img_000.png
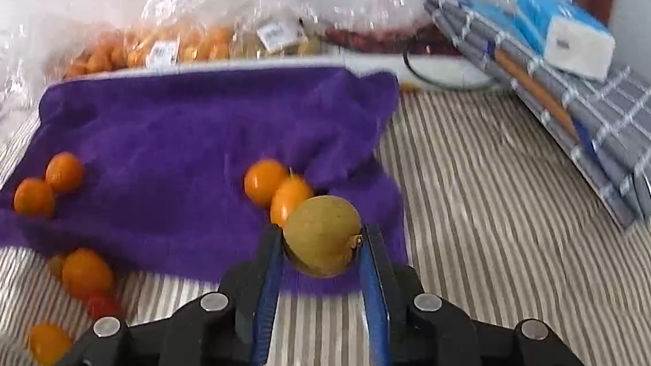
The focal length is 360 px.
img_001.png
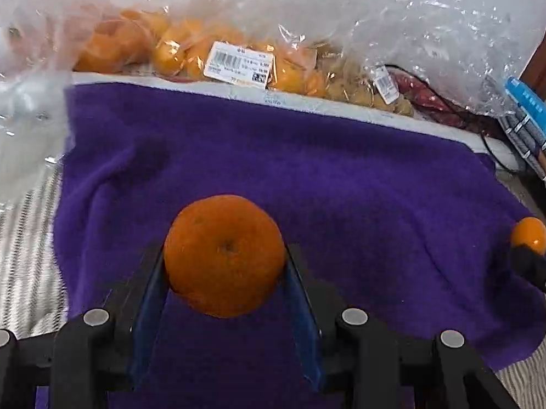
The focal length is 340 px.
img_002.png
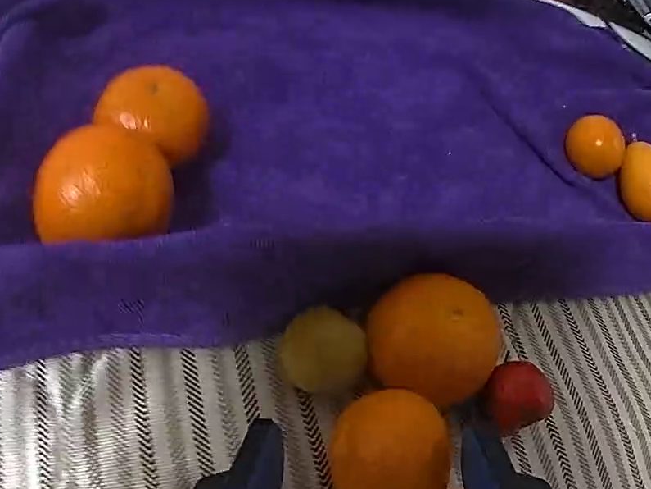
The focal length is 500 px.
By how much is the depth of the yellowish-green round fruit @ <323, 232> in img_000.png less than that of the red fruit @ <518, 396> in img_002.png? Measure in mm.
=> 28 millimetres
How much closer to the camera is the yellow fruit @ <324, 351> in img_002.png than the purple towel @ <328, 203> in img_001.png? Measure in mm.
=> 102 millimetres
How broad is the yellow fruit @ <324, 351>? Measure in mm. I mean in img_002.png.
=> 24 millimetres
